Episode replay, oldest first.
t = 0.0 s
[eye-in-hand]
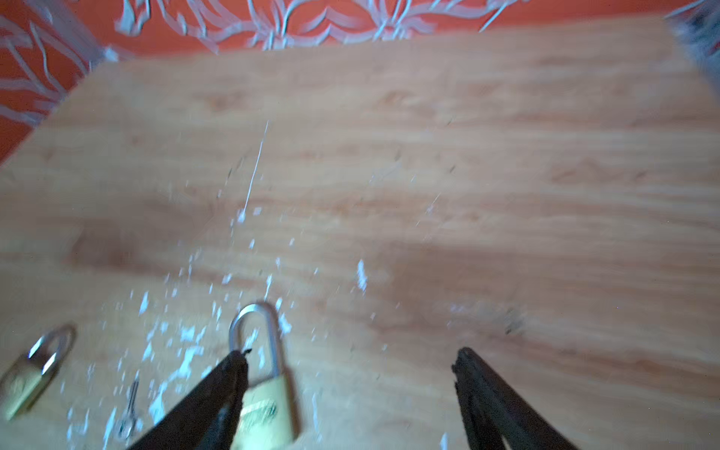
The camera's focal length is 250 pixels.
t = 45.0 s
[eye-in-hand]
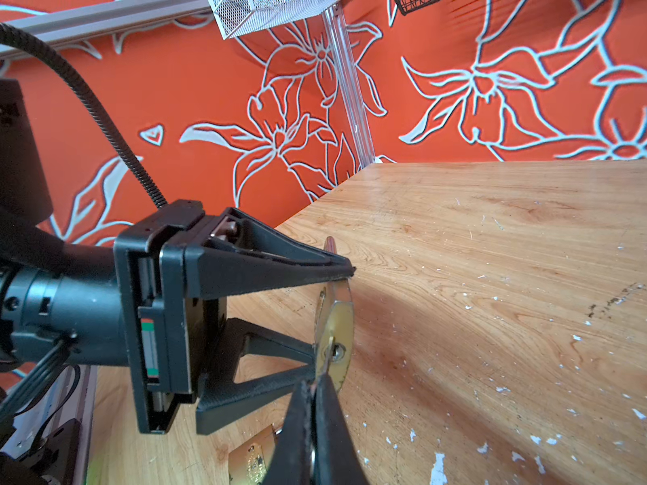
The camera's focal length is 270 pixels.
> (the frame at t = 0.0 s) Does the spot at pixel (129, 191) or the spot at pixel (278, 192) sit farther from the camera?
the spot at pixel (129, 191)
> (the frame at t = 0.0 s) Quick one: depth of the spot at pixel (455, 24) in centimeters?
44.2 cm
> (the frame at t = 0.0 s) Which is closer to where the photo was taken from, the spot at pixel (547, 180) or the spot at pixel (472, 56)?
the spot at pixel (547, 180)
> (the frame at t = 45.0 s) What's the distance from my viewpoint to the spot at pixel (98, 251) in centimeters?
13.5 cm
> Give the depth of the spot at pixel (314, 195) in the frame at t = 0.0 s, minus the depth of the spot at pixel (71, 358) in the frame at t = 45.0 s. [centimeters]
21.2 cm
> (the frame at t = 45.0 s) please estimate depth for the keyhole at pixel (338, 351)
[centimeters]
13.5 cm
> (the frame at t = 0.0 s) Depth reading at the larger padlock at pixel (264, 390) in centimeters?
23.4 cm
